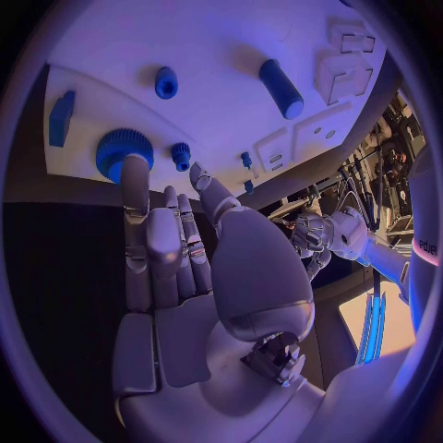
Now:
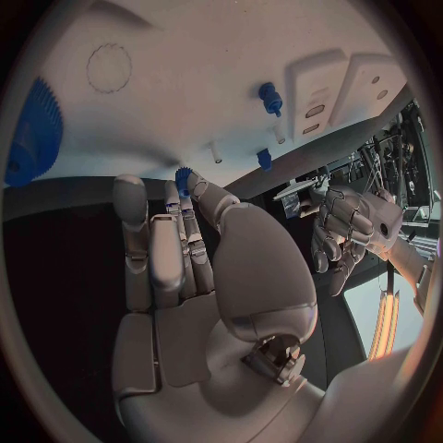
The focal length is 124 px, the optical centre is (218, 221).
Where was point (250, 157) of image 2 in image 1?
[238, 185]
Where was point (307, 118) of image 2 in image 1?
[272, 163]
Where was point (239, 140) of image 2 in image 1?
[231, 177]
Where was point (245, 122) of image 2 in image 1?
[234, 168]
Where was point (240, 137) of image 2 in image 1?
[232, 176]
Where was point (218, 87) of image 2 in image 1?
[221, 157]
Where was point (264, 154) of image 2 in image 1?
[248, 183]
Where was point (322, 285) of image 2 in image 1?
[317, 301]
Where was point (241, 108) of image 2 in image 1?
[232, 163]
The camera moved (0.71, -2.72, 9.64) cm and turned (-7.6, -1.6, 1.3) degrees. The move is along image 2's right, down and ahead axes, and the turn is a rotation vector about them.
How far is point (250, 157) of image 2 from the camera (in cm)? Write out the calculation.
Match in image 1: (238, 185)
Lens distortion: too large to triangulate
Depth by eye ≈ 18.1 cm
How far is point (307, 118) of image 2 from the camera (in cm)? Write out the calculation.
Match in image 1: (272, 163)
Lens distortion: too large to triangulate
Depth by eye ≈ 9.8 cm
